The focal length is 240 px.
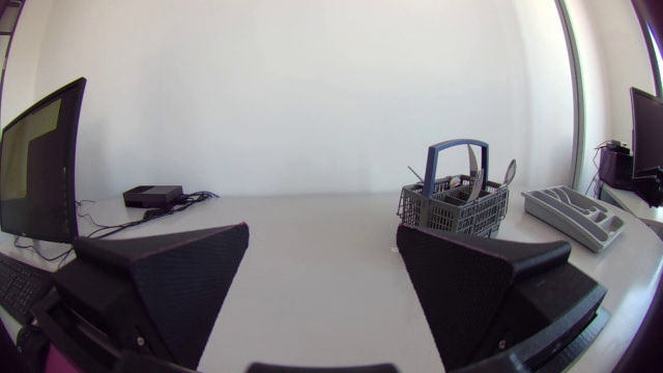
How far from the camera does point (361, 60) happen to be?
2.396ft

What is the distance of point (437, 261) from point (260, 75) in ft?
2.604

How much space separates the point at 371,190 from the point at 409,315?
57.4 centimetres

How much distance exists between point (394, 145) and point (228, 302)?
27.20 inches

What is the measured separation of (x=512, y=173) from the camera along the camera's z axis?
1.221 ft

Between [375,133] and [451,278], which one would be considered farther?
[375,133]

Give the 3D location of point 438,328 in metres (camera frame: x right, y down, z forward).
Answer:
(0.045, 0.062, 0.067)

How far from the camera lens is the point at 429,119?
77.0 cm

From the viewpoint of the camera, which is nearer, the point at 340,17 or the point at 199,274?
the point at 199,274

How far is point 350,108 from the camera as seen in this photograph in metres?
0.764

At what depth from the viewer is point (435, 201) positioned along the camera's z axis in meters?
0.371

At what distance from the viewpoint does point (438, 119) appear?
770 millimetres

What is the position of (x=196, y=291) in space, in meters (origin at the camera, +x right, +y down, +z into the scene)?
(-0.043, 0.042, 0.064)

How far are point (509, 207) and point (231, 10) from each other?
117.3 centimetres

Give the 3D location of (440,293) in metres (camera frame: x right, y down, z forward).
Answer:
(0.044, 0.046, 0.069)

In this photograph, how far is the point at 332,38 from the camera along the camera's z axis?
2.342 feet

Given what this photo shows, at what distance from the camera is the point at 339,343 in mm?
226

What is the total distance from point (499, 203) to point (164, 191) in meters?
0.969

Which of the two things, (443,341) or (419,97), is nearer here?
(443,341)

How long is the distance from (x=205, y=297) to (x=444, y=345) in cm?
9.1

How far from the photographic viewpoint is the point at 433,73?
736 millimetres
